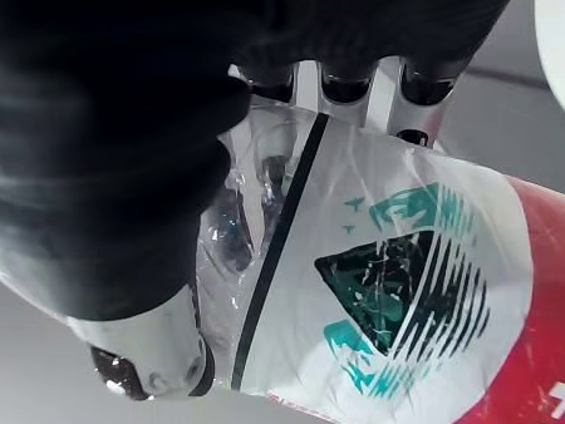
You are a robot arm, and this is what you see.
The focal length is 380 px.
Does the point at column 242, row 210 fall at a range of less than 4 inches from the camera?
Yes
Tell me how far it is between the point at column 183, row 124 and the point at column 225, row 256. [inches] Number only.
1.7
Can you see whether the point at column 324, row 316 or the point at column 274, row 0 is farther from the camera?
point at column 324, row 316
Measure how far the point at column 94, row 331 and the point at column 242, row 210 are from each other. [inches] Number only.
1.5
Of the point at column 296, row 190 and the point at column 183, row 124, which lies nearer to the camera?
point at column 183, row 124
